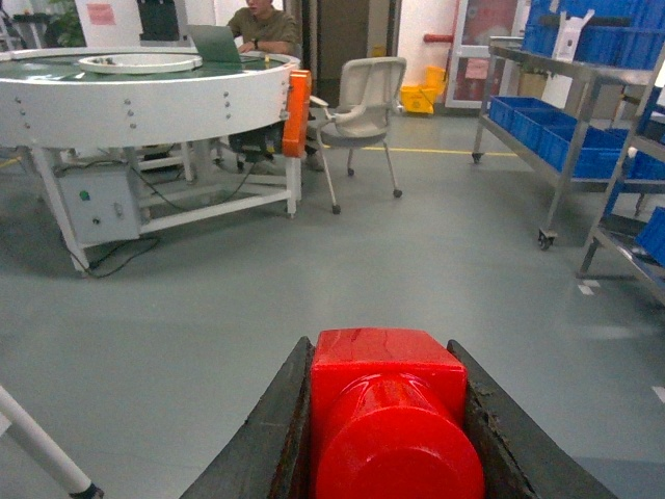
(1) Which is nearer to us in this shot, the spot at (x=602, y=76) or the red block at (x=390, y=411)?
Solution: red block at (x=390, y=411)
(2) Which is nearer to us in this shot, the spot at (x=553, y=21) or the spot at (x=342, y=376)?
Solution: spot at (x=342, y=376)
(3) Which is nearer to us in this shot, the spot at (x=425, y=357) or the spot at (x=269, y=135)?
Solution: spot at (x=425, y=357)
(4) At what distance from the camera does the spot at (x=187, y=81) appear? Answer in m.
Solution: 1.63
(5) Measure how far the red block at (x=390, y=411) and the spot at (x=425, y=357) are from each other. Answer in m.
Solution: 0.02
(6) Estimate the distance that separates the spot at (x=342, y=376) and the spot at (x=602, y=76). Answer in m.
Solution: 2.22
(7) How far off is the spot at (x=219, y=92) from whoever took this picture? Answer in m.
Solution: 1.73
